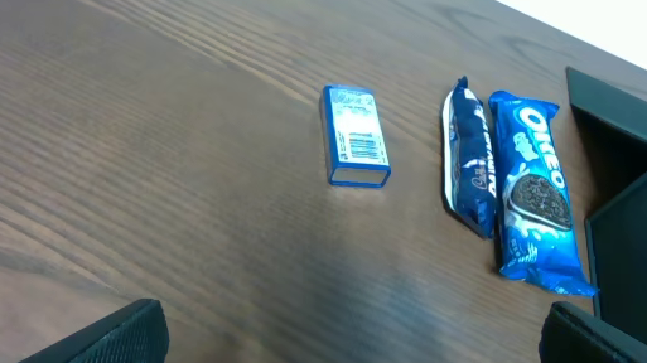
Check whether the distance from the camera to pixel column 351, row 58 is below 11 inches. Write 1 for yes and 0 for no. 0
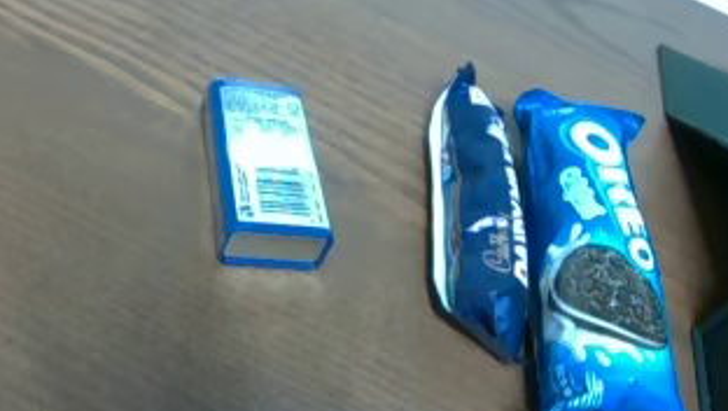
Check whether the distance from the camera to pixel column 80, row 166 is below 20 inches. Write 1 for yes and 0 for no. 1
